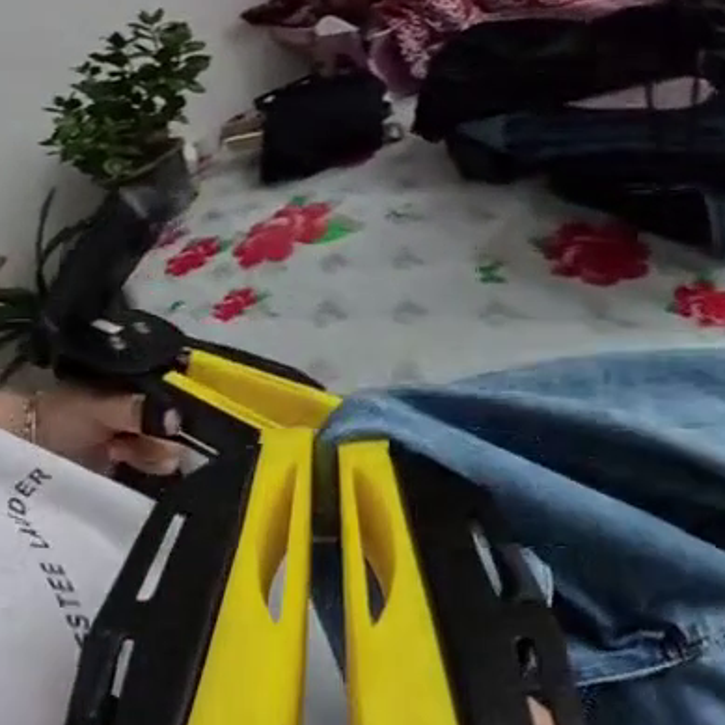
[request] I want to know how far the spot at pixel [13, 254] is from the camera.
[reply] 1175 millimeters.
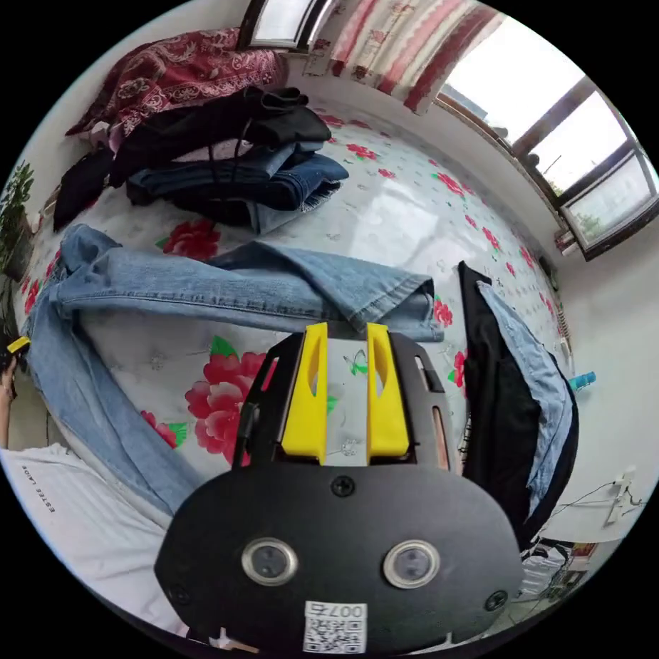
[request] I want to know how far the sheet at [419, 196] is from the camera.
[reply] 581 millimeters.
